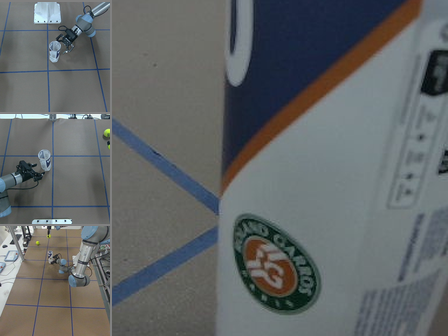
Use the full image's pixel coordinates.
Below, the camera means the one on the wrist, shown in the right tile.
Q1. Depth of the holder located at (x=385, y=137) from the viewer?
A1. About 0.108 m

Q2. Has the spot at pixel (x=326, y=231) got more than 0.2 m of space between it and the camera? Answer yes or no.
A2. No

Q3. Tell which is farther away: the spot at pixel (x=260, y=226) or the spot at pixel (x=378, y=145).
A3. The spot at pixel (x=260, y=226)

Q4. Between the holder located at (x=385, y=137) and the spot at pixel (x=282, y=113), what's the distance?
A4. About 0.023 m

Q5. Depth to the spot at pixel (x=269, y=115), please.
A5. About 0.119 m

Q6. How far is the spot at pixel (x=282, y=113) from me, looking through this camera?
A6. About 0.116 m

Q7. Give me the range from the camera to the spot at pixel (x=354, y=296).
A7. About 0.138 m

